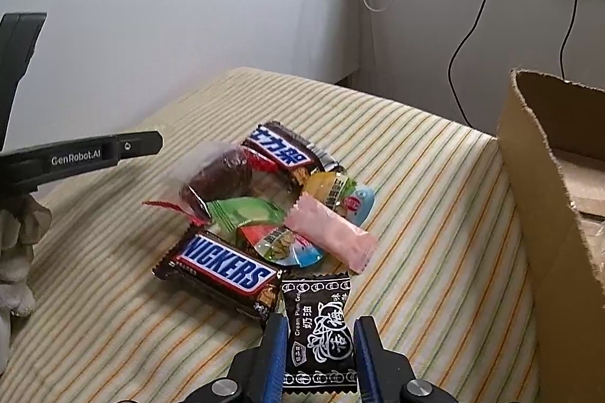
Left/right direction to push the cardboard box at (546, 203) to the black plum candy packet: left.
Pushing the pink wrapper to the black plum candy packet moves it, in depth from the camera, closer
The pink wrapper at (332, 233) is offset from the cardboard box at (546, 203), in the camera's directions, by 4 inches to the left, 1 inch down and 1 inch forward.
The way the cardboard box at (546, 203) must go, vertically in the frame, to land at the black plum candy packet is down.
